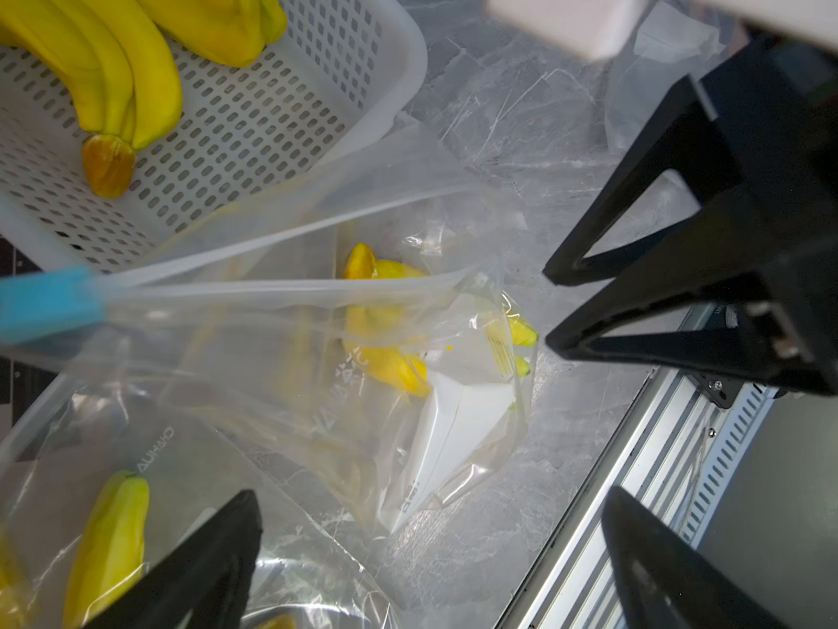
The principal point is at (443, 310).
Input: Relative to the camera, where is the yellow banana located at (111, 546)? Axes are x right, y forward, z up; units are cm.
Output: (-19.6, 21.4, -13.6)
